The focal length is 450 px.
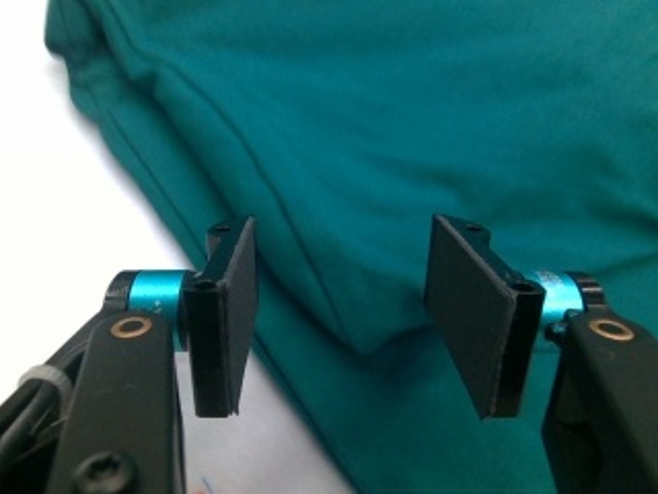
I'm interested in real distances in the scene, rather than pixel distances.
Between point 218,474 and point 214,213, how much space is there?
64 mm

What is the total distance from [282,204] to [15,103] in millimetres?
97

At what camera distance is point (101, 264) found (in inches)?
4.64

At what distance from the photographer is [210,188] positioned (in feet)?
0.413

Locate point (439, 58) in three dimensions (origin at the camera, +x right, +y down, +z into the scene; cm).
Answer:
(4.1, -7.1, 17.0)

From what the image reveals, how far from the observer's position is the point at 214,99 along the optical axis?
0.134m

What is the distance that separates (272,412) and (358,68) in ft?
0.400

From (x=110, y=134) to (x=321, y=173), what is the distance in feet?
0.216

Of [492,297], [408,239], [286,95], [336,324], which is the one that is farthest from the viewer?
[286,95]

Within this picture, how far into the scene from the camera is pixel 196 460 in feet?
0.329

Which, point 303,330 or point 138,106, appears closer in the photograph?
point 303,330

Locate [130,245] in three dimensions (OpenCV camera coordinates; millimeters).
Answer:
(-55, 0, 122)

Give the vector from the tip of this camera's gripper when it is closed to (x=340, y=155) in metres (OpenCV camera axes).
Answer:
(0.000, -0.037, 0.030)

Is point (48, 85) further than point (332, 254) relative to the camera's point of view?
Yes

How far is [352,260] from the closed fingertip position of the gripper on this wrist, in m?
0.006

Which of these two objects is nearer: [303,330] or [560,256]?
[303,330]

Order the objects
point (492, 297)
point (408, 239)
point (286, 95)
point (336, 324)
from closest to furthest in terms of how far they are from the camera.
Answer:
point (492, 297) < point (336, 324) < point (408, 239) < point (286, 95)

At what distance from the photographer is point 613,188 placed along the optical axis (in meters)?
0.153

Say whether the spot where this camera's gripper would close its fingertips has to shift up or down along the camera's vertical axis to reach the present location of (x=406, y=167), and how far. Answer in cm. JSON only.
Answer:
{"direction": "up", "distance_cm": 3.3}

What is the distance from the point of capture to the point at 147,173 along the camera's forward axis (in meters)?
0.127

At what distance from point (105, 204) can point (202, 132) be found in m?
0.035

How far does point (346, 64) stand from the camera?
0.163 m

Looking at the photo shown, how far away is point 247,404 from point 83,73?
111 mm

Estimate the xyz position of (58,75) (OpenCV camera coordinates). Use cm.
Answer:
(-9.1, -5.8, 14.5)

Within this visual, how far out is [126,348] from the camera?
6.4cm

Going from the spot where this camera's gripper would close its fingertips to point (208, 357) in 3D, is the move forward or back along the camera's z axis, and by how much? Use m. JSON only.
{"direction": "back", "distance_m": 0.037}

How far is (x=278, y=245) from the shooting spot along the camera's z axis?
0.117 metres
